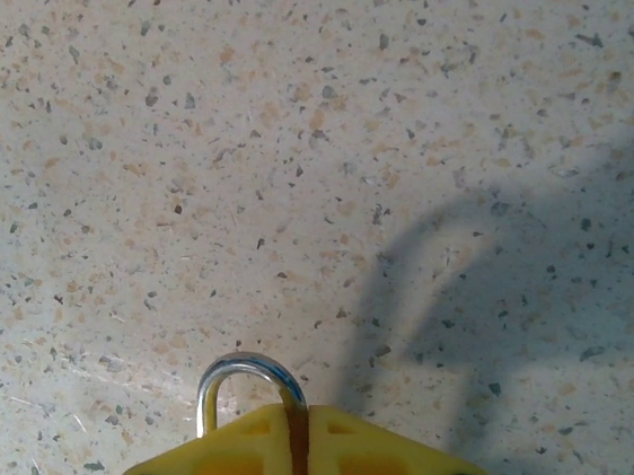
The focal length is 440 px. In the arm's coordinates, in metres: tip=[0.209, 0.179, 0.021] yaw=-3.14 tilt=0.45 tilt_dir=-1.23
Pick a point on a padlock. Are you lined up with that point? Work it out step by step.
Padlock: pixel (246, 360)
Where the gripper would land: (308, 408)
Gap right in the image ≈ -0.012 m
Gap up in the image ≈ 0.014 m
Image right, in the arm's axes = (cos(yaw), sin(yaw)) = (cos(-3.14), sin(-3.14)) = (-1.000, -0.002)
Image up, in the arm's axes = (-sin(yaw), cos(yaw)) = (0.002, -1.000)
Move = gap right · image right + gap up · image up = -0.012 · (-1.000, -0.002) + 0.014 · (0.002, -1.000) = (0.012, -0.014) m
New position = tip + move = (0.209, 0.179) + (0.012, -0.014) = (0.221, 0.165) m
Length of the move = √(0.012² + (-0.014)²) = 0.018 m
Lined up (within 0.02 m)? 0.018 < 0.02, so yes
